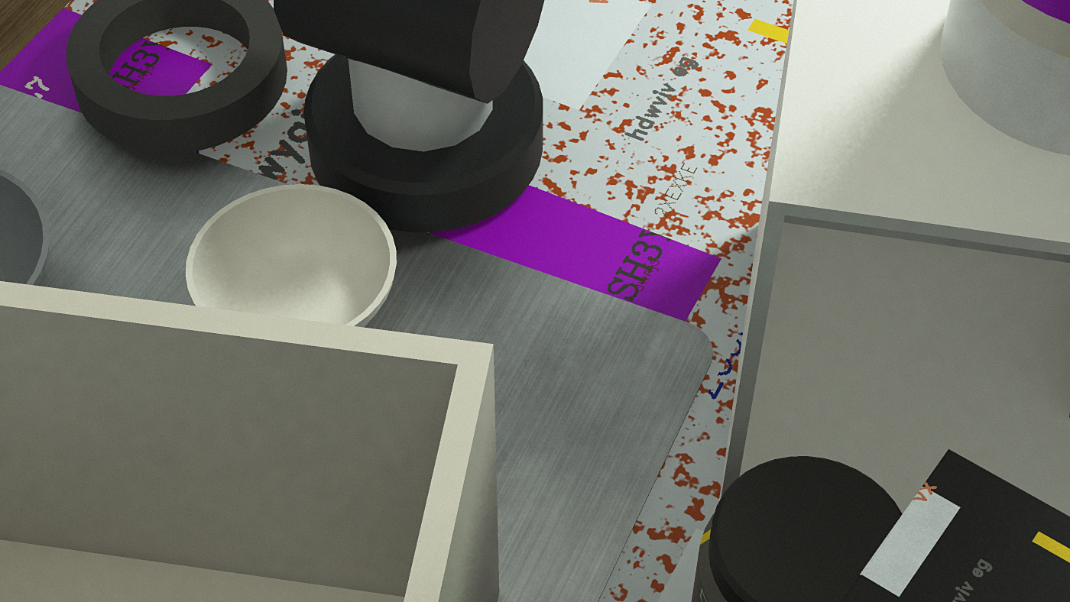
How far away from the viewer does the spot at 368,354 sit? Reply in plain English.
The range from the camera to the spot at 368,354 is 59.7 cm.

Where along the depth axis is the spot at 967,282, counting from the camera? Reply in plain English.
The photo places the spot at 967,282 at a depth of 83.0 cm.

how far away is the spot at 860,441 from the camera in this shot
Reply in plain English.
Along the camera's viewing axis, the spot at 860,441 is 77.4 cm out.

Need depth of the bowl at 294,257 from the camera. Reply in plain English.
Seen from the camera, the bowl at 294,257 lies at a depth of 83.8 cm.

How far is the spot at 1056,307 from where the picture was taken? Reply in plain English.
The spot at 1056,307 has a depth from the camera of 82.0 cm.

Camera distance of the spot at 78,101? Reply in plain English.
The spot at 78,101 is at a depth of 89.8 cm.

